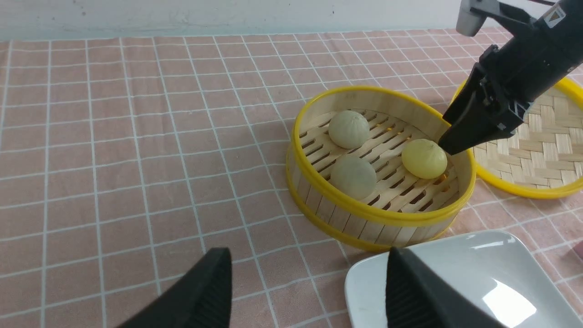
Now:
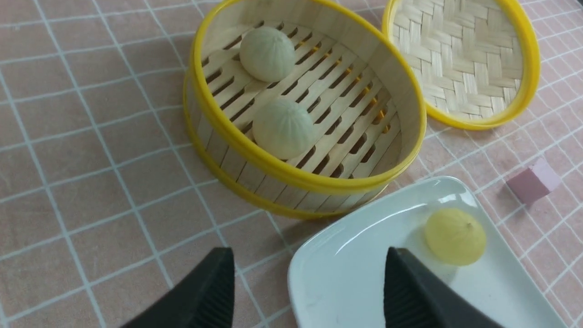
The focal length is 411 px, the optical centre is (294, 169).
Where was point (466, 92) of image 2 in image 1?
[533, 167]
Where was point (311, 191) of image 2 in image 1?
[369, 220]
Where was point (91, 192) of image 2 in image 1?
[220, 212]
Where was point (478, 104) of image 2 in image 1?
[546, 177]
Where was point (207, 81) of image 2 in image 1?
[303, 146]
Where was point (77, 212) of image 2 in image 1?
[210, 222]
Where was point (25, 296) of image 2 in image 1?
[173, 267]
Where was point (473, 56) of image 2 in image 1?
[542, 138]
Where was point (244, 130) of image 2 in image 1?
[326, 178]
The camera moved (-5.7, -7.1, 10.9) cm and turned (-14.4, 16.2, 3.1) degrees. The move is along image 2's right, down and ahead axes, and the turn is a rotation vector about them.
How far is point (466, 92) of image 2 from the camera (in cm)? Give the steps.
Same point in image 1: (533, 167)
Lens distortion: small
Without the rotation = (533, 167) rotated by (14.4, -16.2, -3.1) degrees = (398, 58)
Shift in x = 398 − 466 = -68 px
Pixels from centre = 398 − 294 = 104 px
Depth = (focal length × move right − pixels from centre × move ahead) / shift = (411 × (-5.7) − 104 × 10.9) / (-68) = (-2342.7 − 1133.6) / (-68) = -3476.3 / (-68) = 51.1 cm
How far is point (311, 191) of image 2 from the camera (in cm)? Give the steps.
Same point in image 1: (369, 220)
Lens distortion: small
Without the rotation = (369, 220) rotated by (14.4, -16.2, -3.1) degrees = (251, 115)
Shift in y = 115 − 191 = -76 px
Pixels from centre = 115 − 169 = -54 px
Depth = (focal length × move down − pixels from centre × move ahead) / shift = (411 × (-7.1) − (-54) × 10.9) / (-76) = (-2918.1 − (-588.6)) / (-76) = -2329.5 / (-76) = 30.7 cm
